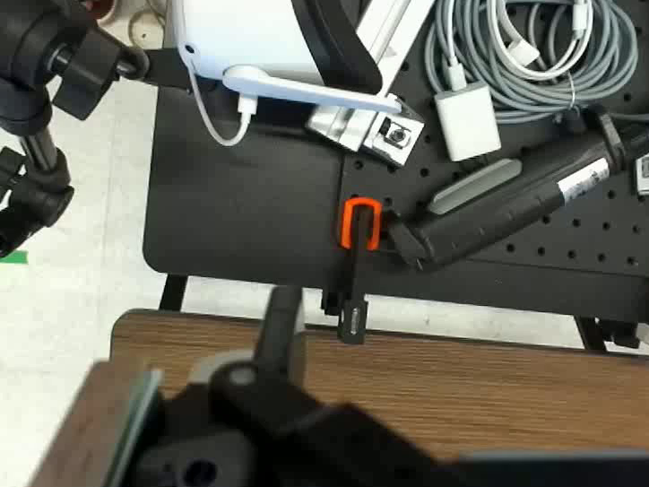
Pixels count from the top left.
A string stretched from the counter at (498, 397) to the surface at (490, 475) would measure 48.2 cm.
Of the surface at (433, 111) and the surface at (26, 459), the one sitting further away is the surface at (26, 459).
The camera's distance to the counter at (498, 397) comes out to 54.5 cm.
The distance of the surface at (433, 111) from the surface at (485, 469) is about 44.2 cm.
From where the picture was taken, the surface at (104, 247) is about 137.9 cm away.
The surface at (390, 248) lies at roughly 52.2 cm from the camera.
